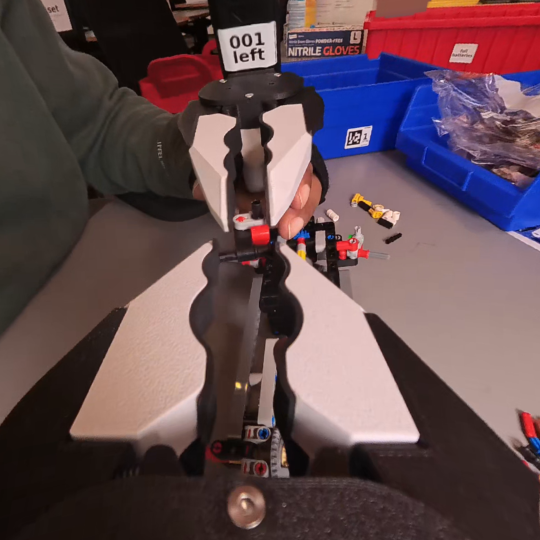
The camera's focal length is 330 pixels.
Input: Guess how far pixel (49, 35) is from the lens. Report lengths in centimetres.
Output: 31.6 centimetres
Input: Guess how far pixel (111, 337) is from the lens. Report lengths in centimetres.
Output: 8.2 centimetres
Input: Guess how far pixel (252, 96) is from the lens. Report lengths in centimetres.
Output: 21.8 centimetres
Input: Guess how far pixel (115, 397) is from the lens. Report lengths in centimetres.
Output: 6.7 centimetres
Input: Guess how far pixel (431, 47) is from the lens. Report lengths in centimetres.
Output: 67.0 centimetres
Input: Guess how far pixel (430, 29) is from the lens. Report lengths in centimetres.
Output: 65.2 centimetres
